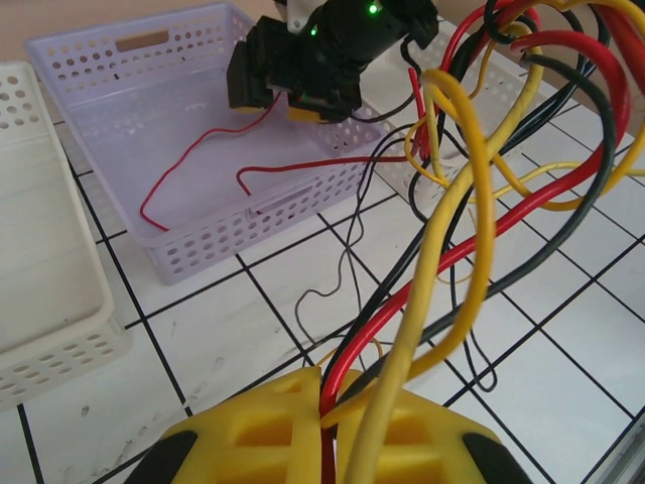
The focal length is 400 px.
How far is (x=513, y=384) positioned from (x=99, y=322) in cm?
32.5

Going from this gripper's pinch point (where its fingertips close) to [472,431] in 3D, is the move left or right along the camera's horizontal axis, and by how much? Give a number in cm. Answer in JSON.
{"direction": "right", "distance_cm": 2.3}

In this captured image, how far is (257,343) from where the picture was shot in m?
0.337

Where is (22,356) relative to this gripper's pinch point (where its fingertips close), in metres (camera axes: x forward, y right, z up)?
(0.139, -0.177, -0.032)

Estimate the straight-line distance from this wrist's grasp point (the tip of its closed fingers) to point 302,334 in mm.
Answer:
257

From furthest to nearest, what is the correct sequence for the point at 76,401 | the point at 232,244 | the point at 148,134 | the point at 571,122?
the point at 571,122, the point at 148,134, the point at 232,244, the point at 76,401

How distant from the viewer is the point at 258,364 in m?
0.327

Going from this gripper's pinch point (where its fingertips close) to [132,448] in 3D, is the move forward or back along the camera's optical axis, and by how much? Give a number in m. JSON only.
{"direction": "forward", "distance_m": 0.188}

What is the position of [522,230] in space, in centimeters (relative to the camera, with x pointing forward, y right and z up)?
(44.5, 22.7, 1.6)

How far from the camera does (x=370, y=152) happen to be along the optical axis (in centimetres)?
42.9

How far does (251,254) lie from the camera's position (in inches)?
15.40

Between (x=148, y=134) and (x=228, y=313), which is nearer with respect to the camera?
(x=228, y=313)

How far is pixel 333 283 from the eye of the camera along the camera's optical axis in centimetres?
38.0

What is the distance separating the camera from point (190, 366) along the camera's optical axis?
0.320 metres

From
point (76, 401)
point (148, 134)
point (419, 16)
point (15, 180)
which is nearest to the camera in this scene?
point (419, 16)

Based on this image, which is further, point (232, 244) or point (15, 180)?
point (15, 180)

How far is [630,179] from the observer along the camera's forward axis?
520 millimetres

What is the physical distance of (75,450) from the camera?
10.92 inches

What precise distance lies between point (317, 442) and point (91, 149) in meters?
0.488

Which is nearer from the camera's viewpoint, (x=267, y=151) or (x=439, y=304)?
(x=439, y=304)

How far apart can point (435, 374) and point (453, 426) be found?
0.291m

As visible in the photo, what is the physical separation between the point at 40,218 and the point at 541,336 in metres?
0.493

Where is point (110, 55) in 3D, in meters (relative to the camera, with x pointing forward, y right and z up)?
(0.468, -0.249, 0.223)

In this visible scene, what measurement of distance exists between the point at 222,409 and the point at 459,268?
1.211 ft

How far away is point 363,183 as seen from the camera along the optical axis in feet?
1.492

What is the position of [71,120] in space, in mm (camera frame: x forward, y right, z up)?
(363, -229, 114)

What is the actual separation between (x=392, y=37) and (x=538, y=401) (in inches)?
12.19
